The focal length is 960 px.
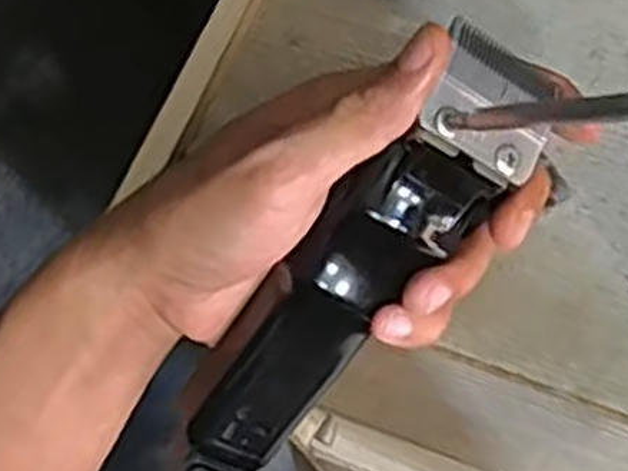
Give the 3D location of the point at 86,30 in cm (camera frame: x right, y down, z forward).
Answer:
(-16.8, -15.2, 70.9)

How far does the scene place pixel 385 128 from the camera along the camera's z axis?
28.3 cm

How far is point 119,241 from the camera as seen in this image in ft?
1.042

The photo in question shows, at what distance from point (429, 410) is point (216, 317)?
0.310 metres

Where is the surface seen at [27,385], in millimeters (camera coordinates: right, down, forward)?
(-97, 50, 343)

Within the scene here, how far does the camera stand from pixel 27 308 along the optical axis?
0.336 meters

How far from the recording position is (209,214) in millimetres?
295

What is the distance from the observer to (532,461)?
0.598 meters

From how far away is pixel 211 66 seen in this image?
1.267 feet

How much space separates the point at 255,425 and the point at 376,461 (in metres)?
0.556

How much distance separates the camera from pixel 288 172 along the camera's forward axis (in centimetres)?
28.5

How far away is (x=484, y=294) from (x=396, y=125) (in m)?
0.094

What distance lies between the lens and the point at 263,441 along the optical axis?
338 millimetres

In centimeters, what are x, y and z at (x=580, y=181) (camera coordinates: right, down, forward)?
(10.1, -2.1, 36.1)

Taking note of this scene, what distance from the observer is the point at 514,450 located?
0.603 m
